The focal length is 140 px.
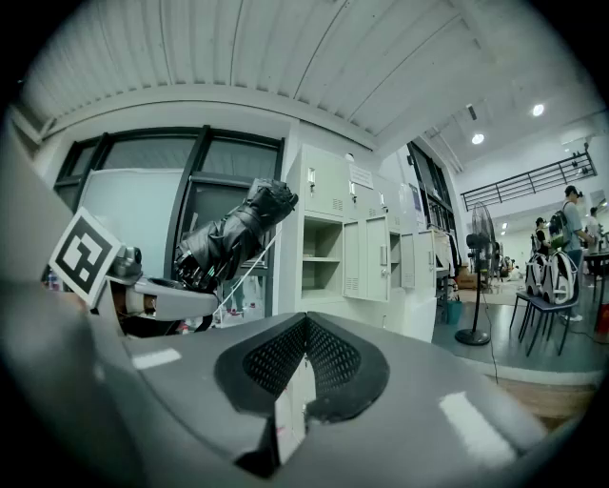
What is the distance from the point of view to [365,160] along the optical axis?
1.643m

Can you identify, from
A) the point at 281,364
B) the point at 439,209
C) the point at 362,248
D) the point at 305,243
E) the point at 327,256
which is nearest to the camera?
the point at 281,364

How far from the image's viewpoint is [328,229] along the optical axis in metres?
0.992

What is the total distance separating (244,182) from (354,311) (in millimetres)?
1486

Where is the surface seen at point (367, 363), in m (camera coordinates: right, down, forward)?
(0.026, 0.051, 0.047)

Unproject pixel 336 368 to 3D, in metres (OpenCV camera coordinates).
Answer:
(0.018, 0.074, 0.067)

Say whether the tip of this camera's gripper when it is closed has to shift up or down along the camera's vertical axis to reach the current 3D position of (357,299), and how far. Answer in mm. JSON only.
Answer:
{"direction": "down", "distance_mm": 278}

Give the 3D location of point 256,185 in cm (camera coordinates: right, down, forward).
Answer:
(-8.0, -9.1, 21.6)

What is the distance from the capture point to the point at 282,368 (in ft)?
0.245

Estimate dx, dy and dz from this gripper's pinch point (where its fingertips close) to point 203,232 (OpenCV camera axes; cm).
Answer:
(-12.6, -6.6, 5.7)

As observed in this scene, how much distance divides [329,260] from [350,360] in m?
0.756

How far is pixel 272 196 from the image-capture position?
0.696 ft

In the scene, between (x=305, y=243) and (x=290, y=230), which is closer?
(x=290, y=230)

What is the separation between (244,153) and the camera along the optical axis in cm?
146.4

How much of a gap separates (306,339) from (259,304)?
131.8 centimetres

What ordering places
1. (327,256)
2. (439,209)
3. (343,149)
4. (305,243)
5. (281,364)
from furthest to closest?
(439,209) → (343,149) → (305,243) → (327,256) → (281,364)

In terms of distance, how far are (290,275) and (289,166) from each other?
0.999 meters

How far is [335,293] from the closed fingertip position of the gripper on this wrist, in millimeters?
789

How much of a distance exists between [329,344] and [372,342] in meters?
0.026

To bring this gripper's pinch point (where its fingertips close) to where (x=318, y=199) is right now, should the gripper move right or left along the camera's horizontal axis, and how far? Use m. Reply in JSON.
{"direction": "right", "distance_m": 0.073}

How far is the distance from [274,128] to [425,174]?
13.008 feet

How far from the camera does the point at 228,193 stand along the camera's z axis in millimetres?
1358

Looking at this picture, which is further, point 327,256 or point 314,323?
point 327,256

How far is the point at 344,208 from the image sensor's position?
2.719 feet

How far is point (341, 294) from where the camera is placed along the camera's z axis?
30.22 inches

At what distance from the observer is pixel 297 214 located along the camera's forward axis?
2.379 ft

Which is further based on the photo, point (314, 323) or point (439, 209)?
point (439, 209)
